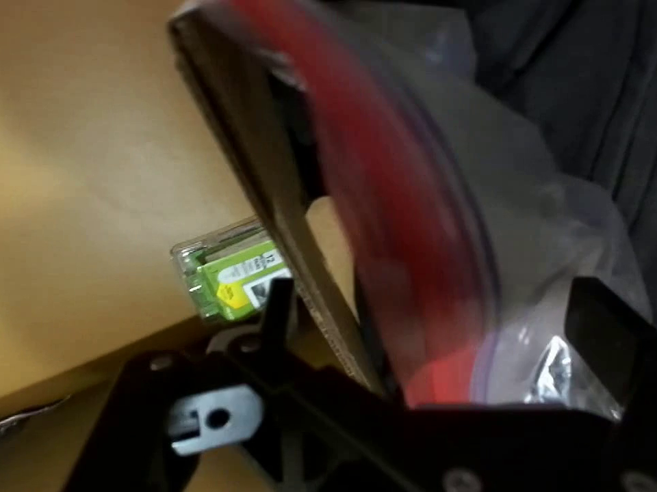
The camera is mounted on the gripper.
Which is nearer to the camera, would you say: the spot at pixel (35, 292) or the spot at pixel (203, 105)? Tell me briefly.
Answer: The nearer one is the spot at pixel (203, 105).
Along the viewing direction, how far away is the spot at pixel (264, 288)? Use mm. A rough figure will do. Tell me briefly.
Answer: About 480 millimetres from the camera.
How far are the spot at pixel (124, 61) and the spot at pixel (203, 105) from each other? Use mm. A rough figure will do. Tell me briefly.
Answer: About 261 millimetres apart.
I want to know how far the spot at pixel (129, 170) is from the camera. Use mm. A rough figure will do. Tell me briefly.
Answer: 411 millimetres from the camera.
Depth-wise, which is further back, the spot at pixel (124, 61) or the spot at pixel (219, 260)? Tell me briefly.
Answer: That's the spot at pixel (219, 260).
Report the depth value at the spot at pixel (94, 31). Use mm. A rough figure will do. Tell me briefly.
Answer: Looks like 362 millimetres.
